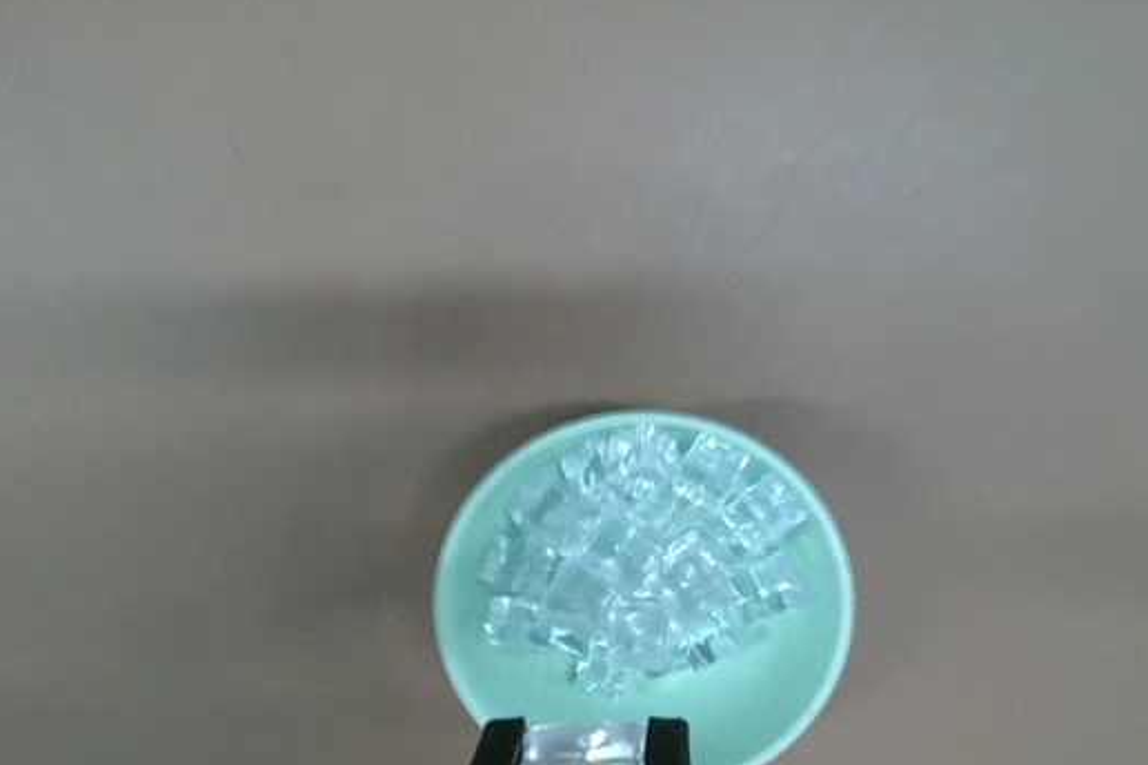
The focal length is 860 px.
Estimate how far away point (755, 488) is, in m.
0.282
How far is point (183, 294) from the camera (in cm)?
31.3
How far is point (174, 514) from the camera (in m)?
0.332
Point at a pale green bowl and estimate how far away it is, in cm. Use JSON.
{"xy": [753, 703], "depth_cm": 30.1}
